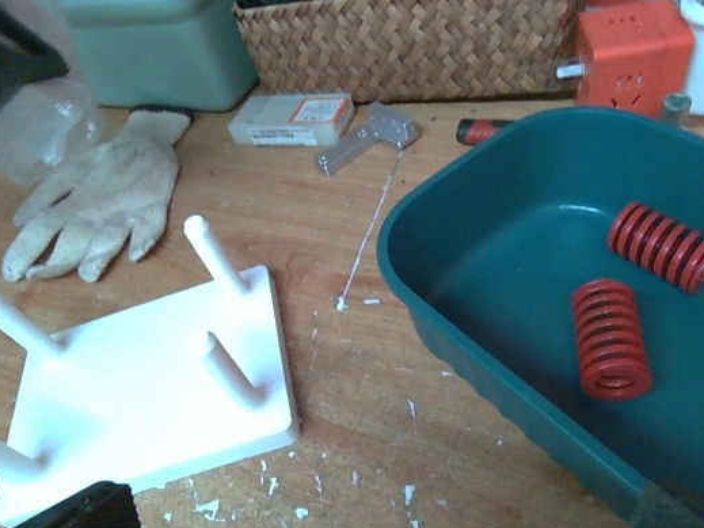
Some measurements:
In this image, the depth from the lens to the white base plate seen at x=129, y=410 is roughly 28.4 centimeters.
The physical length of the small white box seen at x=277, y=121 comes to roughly 10.1 centimeters.
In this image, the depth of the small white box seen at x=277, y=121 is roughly 42.8 centimeters.
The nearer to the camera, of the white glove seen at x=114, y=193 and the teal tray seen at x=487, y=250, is the teal tray.
